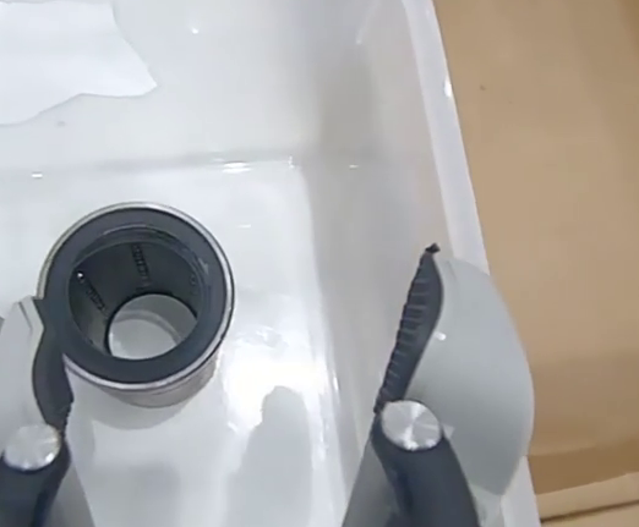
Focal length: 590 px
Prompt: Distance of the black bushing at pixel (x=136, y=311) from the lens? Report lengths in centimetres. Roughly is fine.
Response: approx. 21cm

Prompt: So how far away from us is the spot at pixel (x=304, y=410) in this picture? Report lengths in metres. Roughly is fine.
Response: approx. 0.22m

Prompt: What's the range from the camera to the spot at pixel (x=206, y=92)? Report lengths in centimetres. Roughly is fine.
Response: approx. 20cm

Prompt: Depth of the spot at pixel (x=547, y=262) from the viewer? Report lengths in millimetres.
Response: approx. 251mm

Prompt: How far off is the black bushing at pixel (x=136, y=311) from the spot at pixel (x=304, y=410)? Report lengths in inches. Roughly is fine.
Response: approx. 3in

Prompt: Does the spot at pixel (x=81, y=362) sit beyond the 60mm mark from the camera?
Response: yes

